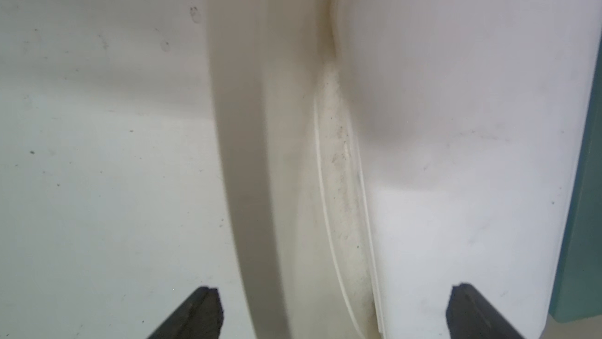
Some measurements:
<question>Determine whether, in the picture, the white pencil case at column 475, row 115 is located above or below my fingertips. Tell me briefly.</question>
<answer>The white pencil case at column 475, row 115 appears above the fingertips in the picture.</answer>
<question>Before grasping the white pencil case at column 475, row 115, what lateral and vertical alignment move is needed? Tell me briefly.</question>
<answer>Translate 50 millimeters to the right and 39 millimeters up.</answer>
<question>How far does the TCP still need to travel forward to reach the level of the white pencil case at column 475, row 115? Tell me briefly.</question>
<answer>Roughly 41 millimeters.</answer>
